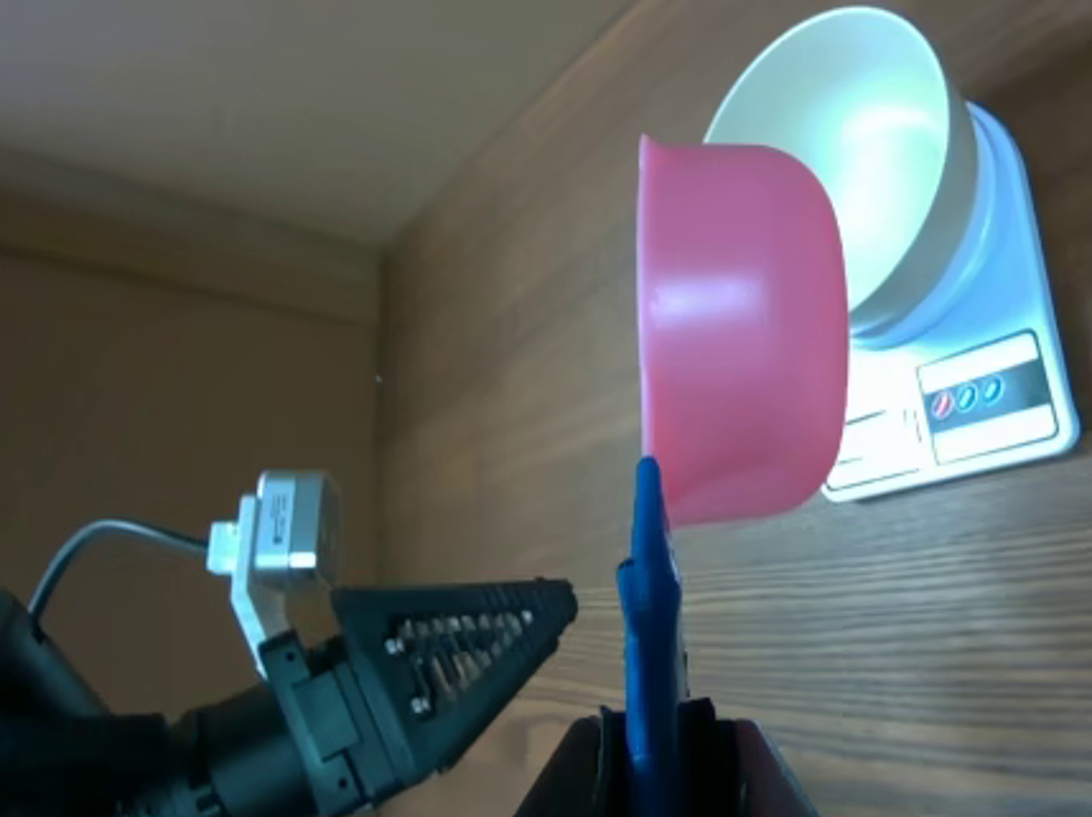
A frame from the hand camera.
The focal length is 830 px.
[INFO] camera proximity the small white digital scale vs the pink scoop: pink scoop
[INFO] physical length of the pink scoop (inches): 2.6
